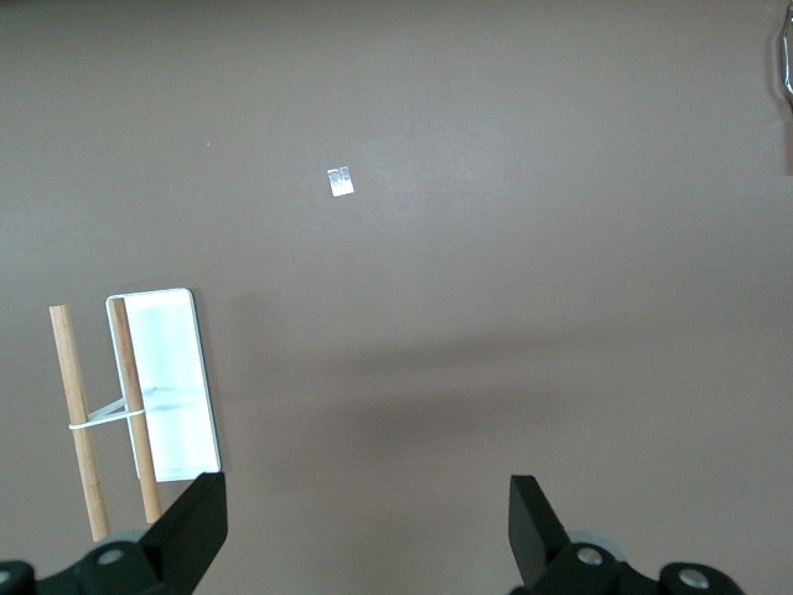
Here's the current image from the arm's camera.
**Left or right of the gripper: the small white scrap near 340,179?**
Left

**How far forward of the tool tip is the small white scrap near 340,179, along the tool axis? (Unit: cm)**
40.7cm

